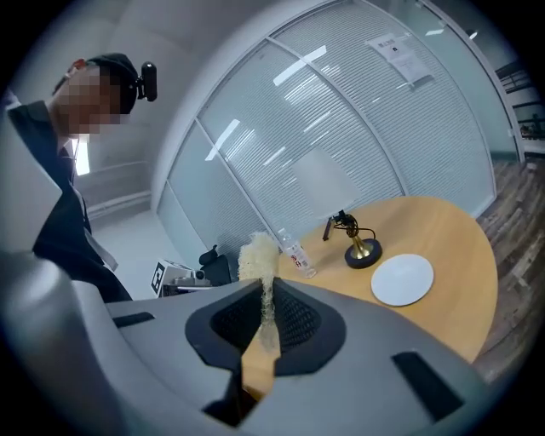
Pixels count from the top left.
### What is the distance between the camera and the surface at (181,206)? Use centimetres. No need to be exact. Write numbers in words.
One hundred sixty-three centimetres

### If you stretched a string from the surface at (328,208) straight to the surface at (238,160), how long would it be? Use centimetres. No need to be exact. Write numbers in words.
One hundred two centimetres

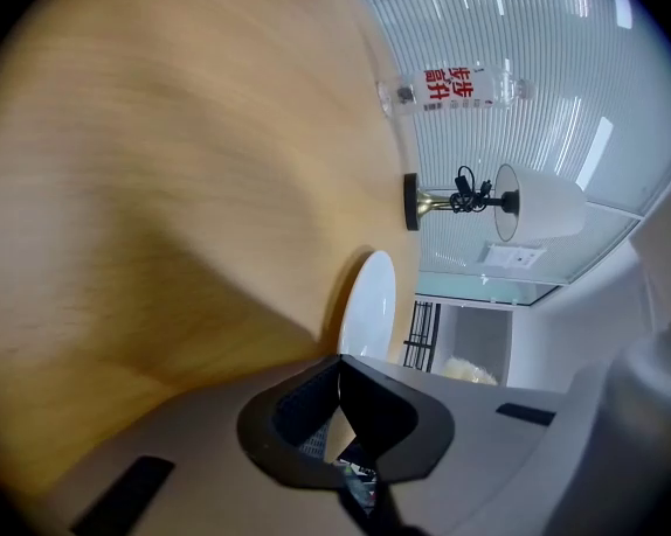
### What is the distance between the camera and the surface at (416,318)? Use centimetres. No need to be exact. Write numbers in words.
Two hundred fifty-three centimetres

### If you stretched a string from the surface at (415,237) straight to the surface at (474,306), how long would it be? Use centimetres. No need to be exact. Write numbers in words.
Two hundred thirty-three centimetres

